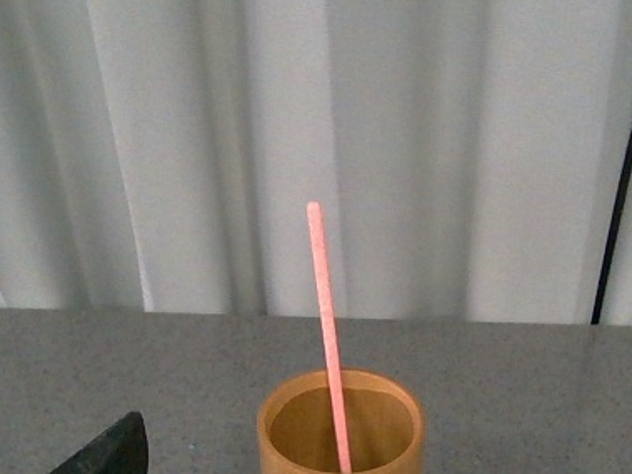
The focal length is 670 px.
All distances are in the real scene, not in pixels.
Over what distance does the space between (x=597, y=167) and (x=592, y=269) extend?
0.104 m

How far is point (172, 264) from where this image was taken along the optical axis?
2.121 feet

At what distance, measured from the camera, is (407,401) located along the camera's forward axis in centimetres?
32.7

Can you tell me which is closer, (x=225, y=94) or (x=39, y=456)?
(x=39, y=456)

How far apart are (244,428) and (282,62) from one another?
11.44 inches

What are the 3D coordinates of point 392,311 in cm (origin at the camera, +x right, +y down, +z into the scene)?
(7.6, 7.4, 65.2)

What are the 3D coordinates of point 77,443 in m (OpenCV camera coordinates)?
(-0.180, 0.156, 0.502)

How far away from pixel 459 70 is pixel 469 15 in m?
0.044

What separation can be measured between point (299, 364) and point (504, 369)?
0.179 meters

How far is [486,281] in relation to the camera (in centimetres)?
61.5

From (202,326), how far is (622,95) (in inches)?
16.66

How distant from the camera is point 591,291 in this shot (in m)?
0.611

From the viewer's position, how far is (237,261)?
672 millimetres

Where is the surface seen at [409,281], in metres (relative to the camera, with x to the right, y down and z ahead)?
(0.091, 0.043, 0.640)

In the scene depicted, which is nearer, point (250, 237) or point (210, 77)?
point (210, 77)

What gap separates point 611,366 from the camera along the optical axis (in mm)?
559

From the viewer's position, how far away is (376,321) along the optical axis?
0.641m

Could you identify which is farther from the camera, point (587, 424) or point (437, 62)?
point (437, 62)

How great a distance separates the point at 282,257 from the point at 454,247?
0.164 metres

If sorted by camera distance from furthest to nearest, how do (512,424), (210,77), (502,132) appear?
(210,77)
(502,132)
(512,424)

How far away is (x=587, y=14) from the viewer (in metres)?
0.496

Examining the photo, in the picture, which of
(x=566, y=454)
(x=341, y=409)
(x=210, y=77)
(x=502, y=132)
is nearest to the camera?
(x=341, y=409)

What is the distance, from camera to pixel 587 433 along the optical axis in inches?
19.15
